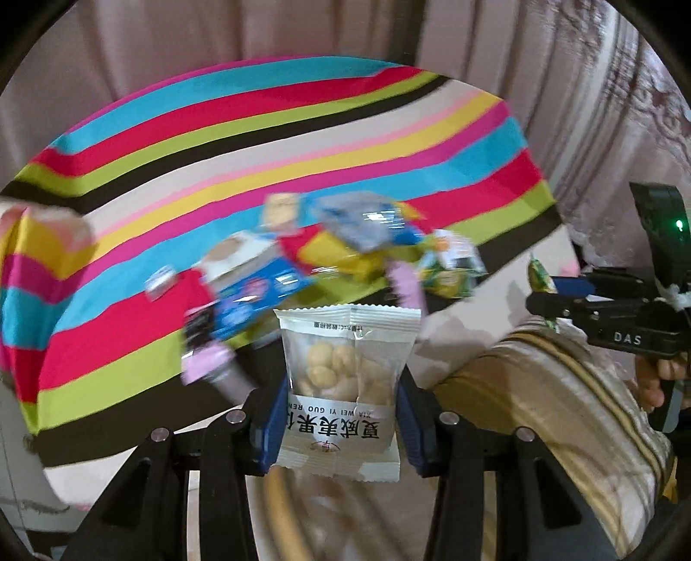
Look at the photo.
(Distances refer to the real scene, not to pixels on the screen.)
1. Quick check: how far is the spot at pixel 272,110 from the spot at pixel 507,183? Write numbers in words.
forty-seven centimetres
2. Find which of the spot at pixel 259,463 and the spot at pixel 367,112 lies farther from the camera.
the spot at pixel 367,112
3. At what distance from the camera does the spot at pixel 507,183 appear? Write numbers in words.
thirty-eight centimetres
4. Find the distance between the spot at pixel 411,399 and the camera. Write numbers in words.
nine centimetres
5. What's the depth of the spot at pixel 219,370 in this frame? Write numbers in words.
seventeen centimetres
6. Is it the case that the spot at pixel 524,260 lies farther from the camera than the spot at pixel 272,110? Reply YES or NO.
NO
